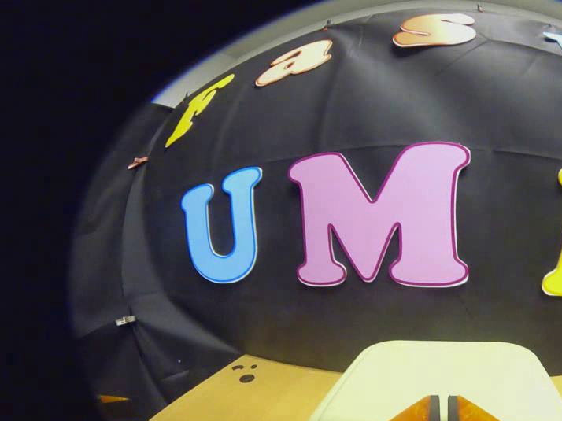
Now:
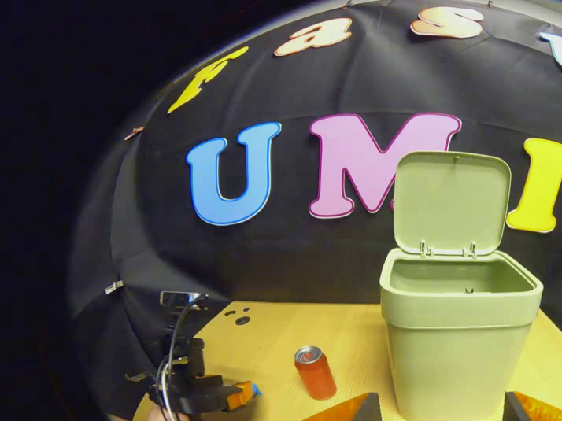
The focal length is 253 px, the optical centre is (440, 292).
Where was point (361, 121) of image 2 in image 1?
[345, 161]
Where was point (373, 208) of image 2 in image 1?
[368, 275]
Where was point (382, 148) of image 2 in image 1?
[372, 195]
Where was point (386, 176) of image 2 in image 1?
[380, 233]
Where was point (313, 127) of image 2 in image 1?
[292, 173]
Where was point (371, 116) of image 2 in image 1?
[356, 154]
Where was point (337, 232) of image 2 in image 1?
[333, 302]
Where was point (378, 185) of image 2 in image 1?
[371, 245]
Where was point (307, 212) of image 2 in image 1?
[296, 277]
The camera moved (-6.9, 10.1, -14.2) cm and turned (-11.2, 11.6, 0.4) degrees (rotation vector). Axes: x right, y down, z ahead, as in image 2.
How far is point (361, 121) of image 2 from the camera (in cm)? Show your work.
In image 1: (345, 161)
Lens distortion: too large to triangulate
Estimated depth: about 42.3 cm
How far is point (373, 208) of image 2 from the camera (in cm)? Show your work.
In image 1: (368, 275)
Lens distortion: too large to triangulate
Estimated depth: about 56.2 cm
